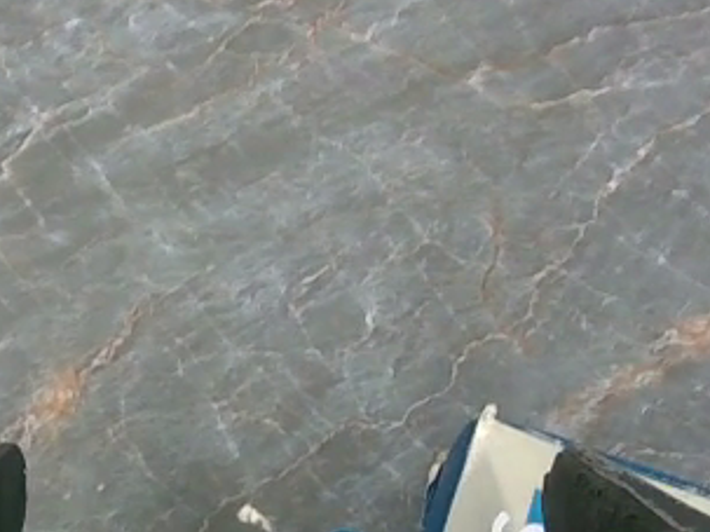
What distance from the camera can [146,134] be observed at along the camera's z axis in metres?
0.27

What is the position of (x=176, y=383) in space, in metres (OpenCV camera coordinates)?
(-0.044, 0.029, 0.223)

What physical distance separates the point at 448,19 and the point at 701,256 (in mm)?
108

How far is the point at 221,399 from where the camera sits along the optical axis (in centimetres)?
22.1

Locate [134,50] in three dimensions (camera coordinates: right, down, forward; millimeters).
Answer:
(-67, -65, 283)

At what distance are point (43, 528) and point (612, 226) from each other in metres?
0.17

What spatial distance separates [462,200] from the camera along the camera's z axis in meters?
0.26

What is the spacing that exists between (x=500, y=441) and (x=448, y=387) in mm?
43

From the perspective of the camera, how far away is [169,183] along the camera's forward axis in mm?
257

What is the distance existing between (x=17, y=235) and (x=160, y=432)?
0.07 meters

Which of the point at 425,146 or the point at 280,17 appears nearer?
the point at 425,146

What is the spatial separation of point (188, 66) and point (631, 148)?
0.13m

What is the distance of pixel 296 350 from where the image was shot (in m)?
0.23

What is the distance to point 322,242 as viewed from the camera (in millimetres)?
249

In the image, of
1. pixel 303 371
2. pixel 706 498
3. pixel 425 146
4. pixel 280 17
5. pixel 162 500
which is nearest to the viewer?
pixel 706 498

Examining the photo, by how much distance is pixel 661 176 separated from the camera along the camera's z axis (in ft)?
0.89

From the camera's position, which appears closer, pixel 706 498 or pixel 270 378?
pixel 706 498

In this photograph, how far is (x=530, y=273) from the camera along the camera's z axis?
0.819ft

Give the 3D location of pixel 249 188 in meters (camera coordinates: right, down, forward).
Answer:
(-0.030, -0.021, 0.258)

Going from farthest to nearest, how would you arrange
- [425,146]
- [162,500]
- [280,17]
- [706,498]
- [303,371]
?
[280,17] → [425,146] → [303,371] → [162,500] → [706,498]

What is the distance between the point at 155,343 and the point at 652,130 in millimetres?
158

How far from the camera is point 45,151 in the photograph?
259mm

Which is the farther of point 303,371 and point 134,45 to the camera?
point 134,45
